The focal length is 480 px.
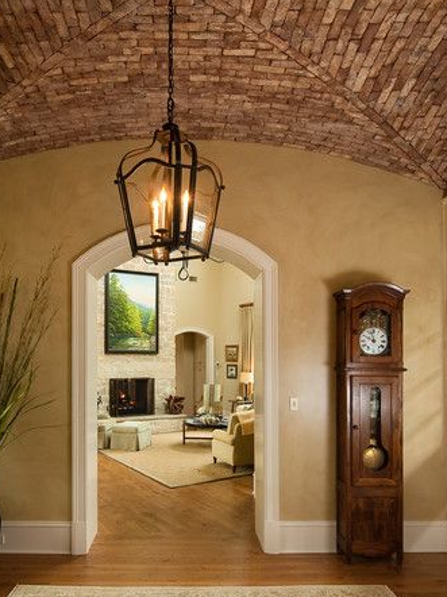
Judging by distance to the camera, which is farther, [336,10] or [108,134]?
[108,134]

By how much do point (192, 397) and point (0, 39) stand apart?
11.4 m

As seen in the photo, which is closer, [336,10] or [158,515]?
[336,10]

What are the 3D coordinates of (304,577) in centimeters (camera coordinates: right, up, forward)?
(61, -211, 348)

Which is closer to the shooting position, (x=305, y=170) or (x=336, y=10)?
(x=336, y=10)

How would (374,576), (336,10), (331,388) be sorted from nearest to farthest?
(336,10) < (374,576) < (331,388)

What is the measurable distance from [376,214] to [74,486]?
3520 mm

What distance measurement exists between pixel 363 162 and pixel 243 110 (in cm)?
122

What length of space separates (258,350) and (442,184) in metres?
2.11

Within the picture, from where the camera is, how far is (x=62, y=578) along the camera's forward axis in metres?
3.32

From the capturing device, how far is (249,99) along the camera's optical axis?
148 inches

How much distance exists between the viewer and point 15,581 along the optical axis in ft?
10.7

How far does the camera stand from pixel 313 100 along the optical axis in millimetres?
3724

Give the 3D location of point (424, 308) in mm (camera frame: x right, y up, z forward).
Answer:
(1742, -118, 4407)

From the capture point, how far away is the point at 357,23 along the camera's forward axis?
3.07 m

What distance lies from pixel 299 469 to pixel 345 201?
236 centimetres

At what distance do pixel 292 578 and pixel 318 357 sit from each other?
179 centimetres

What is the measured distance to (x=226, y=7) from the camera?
9.52 ft

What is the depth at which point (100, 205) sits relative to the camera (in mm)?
4253

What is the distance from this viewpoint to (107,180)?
14.0 feet

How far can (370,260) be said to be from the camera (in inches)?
174

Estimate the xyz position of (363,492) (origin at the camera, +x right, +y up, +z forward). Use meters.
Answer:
(1.12, -1.57, 3.82)

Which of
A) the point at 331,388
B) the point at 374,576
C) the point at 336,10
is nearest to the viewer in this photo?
the point at 336,10
